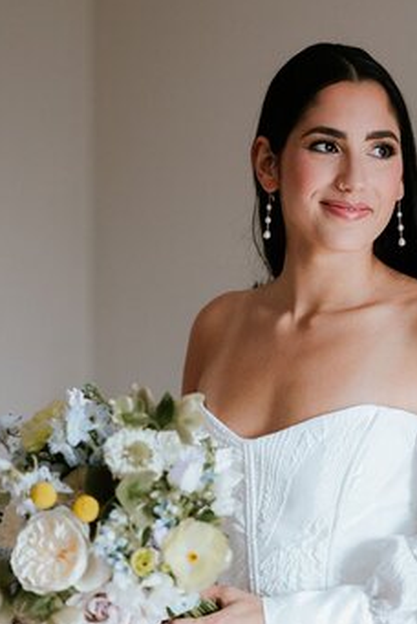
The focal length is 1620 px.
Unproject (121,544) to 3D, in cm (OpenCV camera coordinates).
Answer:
(-9, 25, 171)

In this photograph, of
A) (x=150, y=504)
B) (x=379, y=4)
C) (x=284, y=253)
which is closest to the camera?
(x=150, y=504)

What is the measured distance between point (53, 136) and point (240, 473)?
189 cm

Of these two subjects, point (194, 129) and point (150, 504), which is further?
point (194, 129)

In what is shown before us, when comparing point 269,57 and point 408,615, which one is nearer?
point 408,615

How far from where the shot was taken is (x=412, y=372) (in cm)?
197

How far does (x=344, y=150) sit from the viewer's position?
2029mm

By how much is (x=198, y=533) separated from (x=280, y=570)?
0.89ft

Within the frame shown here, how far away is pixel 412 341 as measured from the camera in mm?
1980

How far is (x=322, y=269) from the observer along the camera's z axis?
2.10m

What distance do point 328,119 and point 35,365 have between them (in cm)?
181

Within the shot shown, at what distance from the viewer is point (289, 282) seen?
2161mm

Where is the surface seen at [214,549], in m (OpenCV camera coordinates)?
(0.01, 0.26, 1.73)

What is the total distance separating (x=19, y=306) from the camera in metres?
3.68

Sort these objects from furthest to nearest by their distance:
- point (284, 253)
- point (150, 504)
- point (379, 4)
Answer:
point (379, 4)
point (284, 253)
point (150, 504)

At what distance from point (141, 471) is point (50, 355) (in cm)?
206

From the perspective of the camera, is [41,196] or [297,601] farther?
[41,196]

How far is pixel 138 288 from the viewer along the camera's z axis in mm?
3783

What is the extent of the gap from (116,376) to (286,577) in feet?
6.23

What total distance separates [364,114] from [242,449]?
0.45 meters

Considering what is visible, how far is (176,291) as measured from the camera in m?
3.71

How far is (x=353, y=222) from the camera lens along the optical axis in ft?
6.67

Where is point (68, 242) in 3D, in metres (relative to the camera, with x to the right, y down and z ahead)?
(-0.33, -0.16, 3.80)
